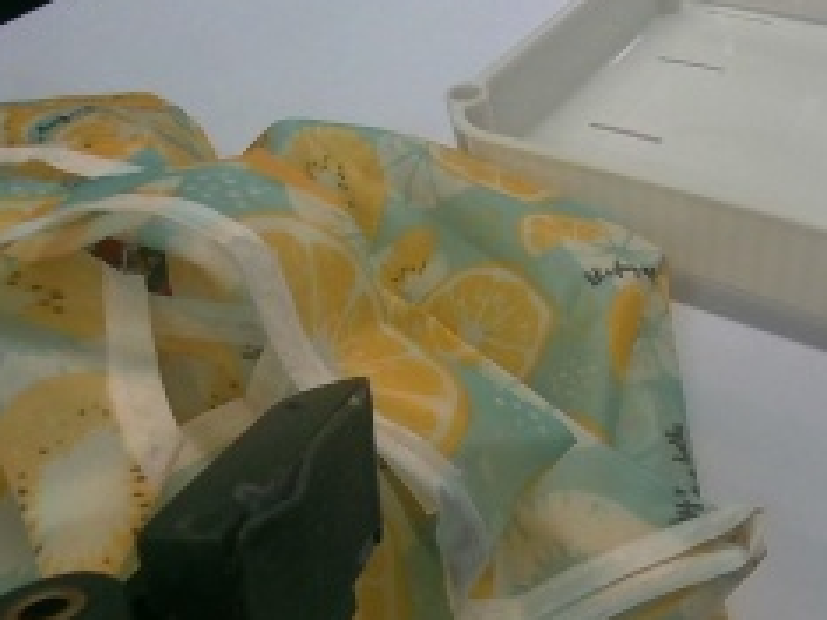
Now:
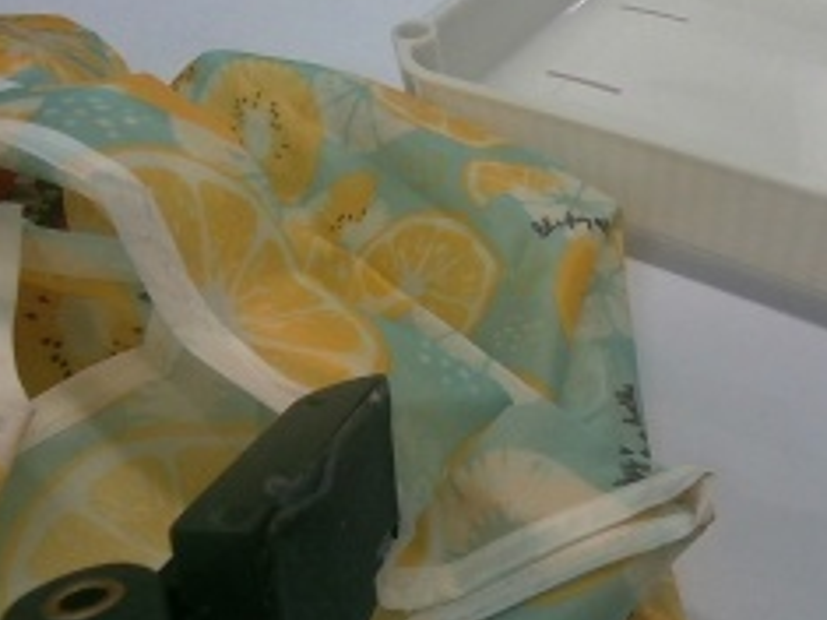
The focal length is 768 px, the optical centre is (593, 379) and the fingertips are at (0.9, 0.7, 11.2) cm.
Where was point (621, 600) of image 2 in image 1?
out of view
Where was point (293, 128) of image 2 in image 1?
[359, 188]
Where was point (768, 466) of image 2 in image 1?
[815, 502]
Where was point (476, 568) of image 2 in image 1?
[542, 600]
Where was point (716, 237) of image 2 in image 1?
[756, 280]
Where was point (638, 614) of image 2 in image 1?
out of view
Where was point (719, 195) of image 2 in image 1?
[758, 240]
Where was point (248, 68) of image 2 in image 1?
[316, 134]
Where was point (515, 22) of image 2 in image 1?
[559, 79]
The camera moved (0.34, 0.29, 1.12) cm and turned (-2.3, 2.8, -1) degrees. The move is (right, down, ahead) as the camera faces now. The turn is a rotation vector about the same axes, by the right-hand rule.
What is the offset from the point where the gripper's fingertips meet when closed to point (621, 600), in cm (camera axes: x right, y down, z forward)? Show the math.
Match in image 1: out of view, so can't triangulate
Estimated depth: about 14.9 cm
Right of the camera = (x - centre x) * depth / focal length = (621 - 593) * 14.9 / 768 = 0.5 cm
Down from the camera = (y - centre y) * depth / focal length = (600 - 379) * 14.9 / 768 = 4.3 cm
From the fingertips = (right, down, depth) - fingertips = (0.5, 4.3, 14.9) - (0.9, 0.7, 11.2) = (-0.4, 3.6, 3.7) cm
Would the fingertips close on that exact spot? no
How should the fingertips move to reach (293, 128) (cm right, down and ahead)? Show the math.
Match in image 1: (359, 188)
Lens distortion: small
Without the rotation = (359, 188) rotated by (2.3, -2.8, 1) degrees = (318, 147)
Disparity in x = 318 - 293 = 25 px
Pixels from centre = 318 - 593 = -275 px
Depth = (focal length * move right - pixels from centre * move ahead) / disparity = (768 * 0.34 - (-275) * 1.12) / 25 = (261.12 - (-308)) / 25 = 569.12 / 25 = 22.8 cm
Right of the camera = (x - centre x) * depth / focal length = (293 - 593) * 22.8 / 768 = -8.9 cm
Down from the camera = (y - centre y) * depth / focal length = (128 - 379) * 22.8 / 768 = -7.5 cm
From the fingertips = (right, down, depth) - fingertips = (-8.9, -7.5, 22.8) - (0.9, 0.7, 11.2) = (-9.8, -8.2, 11.6) cm
Would the fingertips close on that exact spot? no
